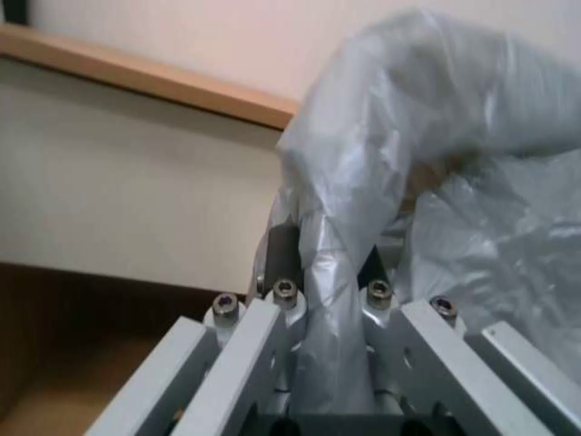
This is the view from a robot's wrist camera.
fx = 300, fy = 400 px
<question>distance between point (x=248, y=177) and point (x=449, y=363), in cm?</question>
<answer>25.0 centimetres</answer>
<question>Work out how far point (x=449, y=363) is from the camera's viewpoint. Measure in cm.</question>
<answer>6.9 centimetres</answer>
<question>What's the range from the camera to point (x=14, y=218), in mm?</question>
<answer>279 millimetres</answer>
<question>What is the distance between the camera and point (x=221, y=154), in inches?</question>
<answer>11.4 inches</answer>
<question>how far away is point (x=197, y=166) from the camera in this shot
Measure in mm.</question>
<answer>289 millimetres</answer>
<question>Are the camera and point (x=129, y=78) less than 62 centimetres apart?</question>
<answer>yes</answer>
